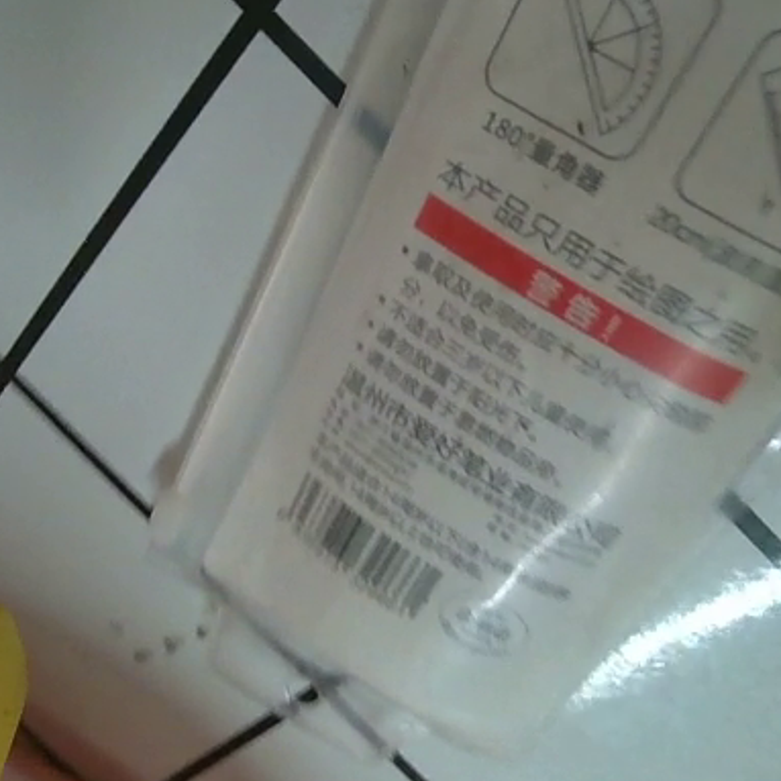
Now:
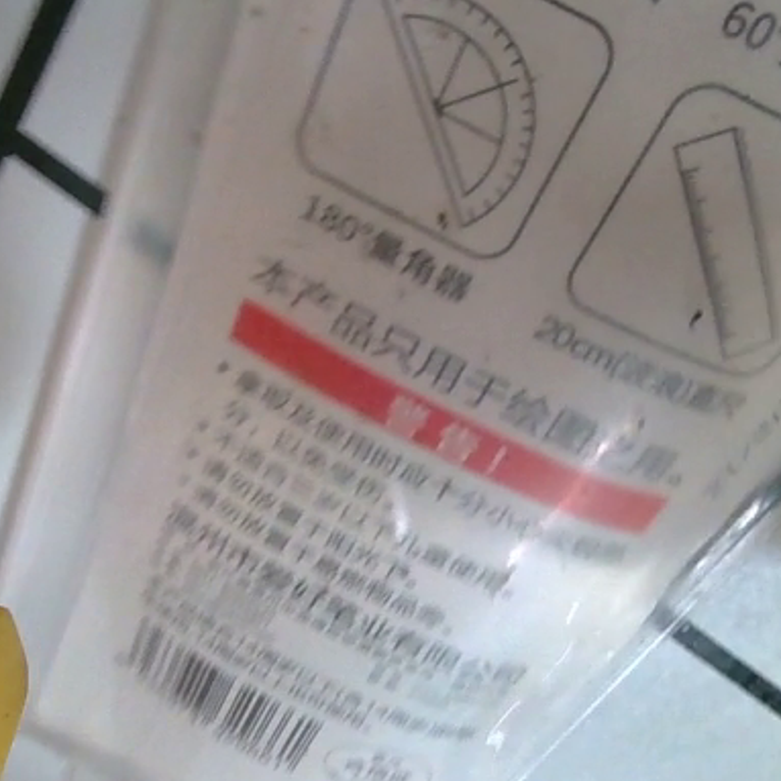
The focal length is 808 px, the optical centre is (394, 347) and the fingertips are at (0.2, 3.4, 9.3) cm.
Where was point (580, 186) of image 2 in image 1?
[690, 105]
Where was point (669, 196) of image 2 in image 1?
[756, 112]
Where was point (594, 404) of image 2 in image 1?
[690, 282]
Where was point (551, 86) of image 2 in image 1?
[673, 29]
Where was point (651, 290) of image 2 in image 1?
[740, 188]
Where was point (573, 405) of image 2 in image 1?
[674, 282]
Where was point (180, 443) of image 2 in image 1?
[362, 314]
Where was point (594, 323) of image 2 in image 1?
[694, 213]
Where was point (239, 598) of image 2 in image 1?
[389, 451]
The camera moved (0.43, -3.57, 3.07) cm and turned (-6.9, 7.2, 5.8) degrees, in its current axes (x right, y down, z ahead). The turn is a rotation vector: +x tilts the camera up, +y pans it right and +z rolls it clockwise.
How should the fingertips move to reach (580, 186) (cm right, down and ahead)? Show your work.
Same point in image 1: (690, 105)
Lens distortion: small
Without the rotation = (690, 105) rotated by (6.9, -7.2, -5.8) degrees = (559, -19)
Disparity in y = -19 - 186 = -205 px
Pixels from centre = -19 - 347 = -366 px
Depth = (focal length * move down - pixels from centre * move ahead) / disparity = (808 * (-3.57) - (-366) * 3.07) / (-205) = (-2884.56 - (-1123.62)) / (-205) = -1760.94 / (-205) = 8.6 cm
Right of the camera = (x - centre x) * depth / focal length = (580 - 394) * 8.6 / 808 = 2.0 cm
Down from the camera = (y - centre y) * depth / focal length = (186 - 347) * 8.6 / 808 = -1.7 cm
Offset = (right, down, depth) - fingertips = (2.0, -1.7, 8.6) - (0.2, 3.4, 9.3) = (1.8, -5.1, -0.7) cm
If I closed now, would that point be between the fingertips? no
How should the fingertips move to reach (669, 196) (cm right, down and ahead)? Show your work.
Same point in image 1: (756, 112)
Lens distortion: small
Without the rotation = (756, 112) rotated by (6.9, -7.2, -5.8) degrees = (623, -15)
Disparity in y = -15 - 196 = -211 px
Pixels from centre = -15 - 347 = -362 px
Depth = (focal length * move down - pixels from centre * move ahead) / disparity = (808 * (-3.57) - (-362) * 3.07) / (-211) = (-2884.56 - (-1111.34)) / (-211) = -1773.22 / (-211) = 8.4 cm
Right of the camera = (x - centre x) * depth / focal length = (669 - 394) * 8.4 / 808 = 2.9 cm
Down from the camera = (y - centre y) * depth / focal length = (196 - 347) * 8.4 / 808 = -1.6 cm
Offset = (right, down, depth) - fingertips = (2.9, -1.6, 8.4) - (0.2, 3.4, 9.3) = (2.7, -5.0, -0.9) cm
If I closed now, would that point be between the fingertips? no
